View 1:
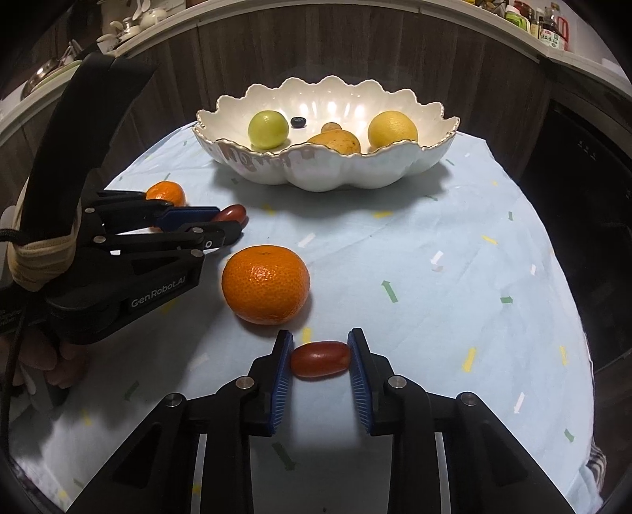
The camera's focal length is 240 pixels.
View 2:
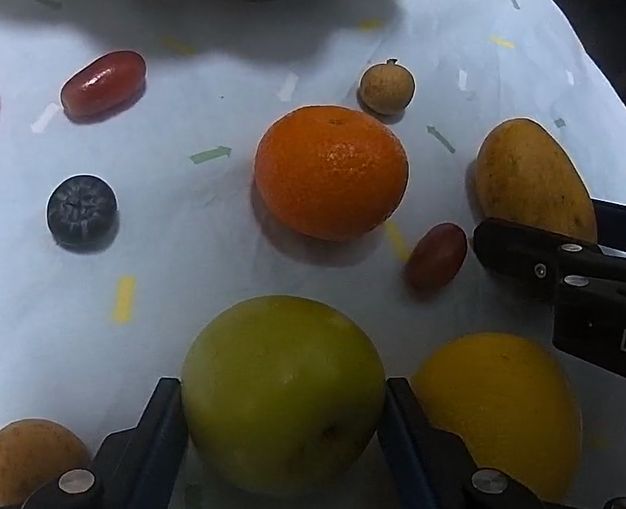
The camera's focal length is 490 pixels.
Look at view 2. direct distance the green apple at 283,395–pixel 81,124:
121 millimetres
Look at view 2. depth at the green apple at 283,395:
92 millimetres
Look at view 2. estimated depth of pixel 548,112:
239 millimetres
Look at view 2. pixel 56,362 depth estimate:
118 millimetres
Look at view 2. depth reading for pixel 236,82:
181 millimetres
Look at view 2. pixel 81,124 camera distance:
152 millimetres
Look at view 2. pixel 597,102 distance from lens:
263 millimetres
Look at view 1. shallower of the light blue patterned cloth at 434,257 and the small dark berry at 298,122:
The light blue patterned cloth
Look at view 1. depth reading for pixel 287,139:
268 millimetres
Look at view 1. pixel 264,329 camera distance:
132 millimetres
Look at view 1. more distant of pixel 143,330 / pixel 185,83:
Pixel 185,83
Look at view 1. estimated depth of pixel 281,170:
160 millimetres
